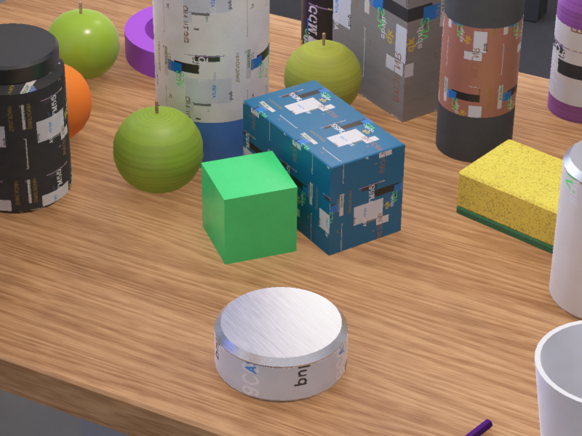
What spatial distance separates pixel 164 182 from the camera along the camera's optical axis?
4.124 feet

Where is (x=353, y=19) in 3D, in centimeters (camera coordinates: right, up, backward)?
(5.1, 16.2, -139.5)

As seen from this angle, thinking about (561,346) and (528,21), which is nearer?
(561,346)

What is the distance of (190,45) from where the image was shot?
1.264 meters

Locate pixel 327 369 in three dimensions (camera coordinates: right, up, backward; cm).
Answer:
(2.2, -9.5, -106.8)

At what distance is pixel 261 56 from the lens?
1291 millimetres

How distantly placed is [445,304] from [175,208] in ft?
0.740

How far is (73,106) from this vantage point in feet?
4.320

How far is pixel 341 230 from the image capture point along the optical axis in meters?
1.209

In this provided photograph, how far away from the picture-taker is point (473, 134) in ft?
4.315

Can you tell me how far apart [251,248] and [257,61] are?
162mm

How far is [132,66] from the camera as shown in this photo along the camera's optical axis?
1459 mm

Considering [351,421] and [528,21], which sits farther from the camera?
[528,21]

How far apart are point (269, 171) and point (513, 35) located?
220mm

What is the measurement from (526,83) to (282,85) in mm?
205

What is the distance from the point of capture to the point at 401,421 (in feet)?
3.472

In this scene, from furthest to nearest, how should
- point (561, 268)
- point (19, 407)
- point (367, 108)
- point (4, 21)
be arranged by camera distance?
1. point (19, 407)
2. point (4, 21)
3. point (367, 108)
4. point (561, 268)
